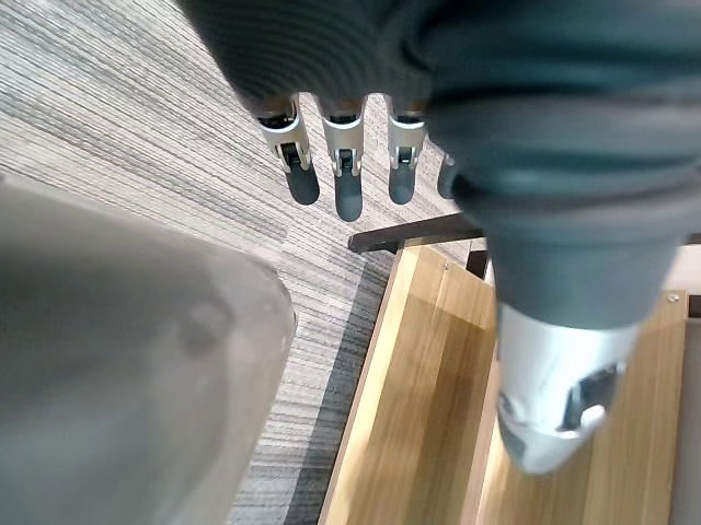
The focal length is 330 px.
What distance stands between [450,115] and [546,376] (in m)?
0.049

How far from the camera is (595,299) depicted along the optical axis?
0.172ft

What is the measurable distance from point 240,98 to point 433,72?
61 mm

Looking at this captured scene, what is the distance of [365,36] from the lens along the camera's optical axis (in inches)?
2.18

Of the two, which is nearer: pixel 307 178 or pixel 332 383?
pixel 307 178

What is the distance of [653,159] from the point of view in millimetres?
43

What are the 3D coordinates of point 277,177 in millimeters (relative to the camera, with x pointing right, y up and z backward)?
(-109, 123, -432)

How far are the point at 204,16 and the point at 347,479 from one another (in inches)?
16.09

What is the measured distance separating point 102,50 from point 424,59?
42.9 cm

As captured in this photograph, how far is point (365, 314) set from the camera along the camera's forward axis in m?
0.504

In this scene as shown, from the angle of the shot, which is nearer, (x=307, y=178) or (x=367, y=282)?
(x=307, y=178)

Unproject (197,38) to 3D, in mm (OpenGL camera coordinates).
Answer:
(-189, 269, -383)

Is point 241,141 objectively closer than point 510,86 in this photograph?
No

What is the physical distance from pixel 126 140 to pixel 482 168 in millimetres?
402

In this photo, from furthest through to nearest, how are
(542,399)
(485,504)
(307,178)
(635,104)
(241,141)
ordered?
(241,141) → (485,504) → (307,178) → (542,399) → (635,104)

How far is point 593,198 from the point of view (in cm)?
4.7

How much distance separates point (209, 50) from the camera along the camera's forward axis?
2.87 inches

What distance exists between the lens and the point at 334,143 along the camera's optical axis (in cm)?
14.6

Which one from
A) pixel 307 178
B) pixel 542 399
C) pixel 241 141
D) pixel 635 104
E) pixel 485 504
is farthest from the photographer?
pixel 241 141

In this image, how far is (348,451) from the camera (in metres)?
0.366

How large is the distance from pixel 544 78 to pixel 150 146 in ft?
1.341

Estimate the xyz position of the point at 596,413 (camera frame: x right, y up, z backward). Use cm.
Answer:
(4.3, -2.6, -6.1)

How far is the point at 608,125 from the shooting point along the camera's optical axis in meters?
0.043
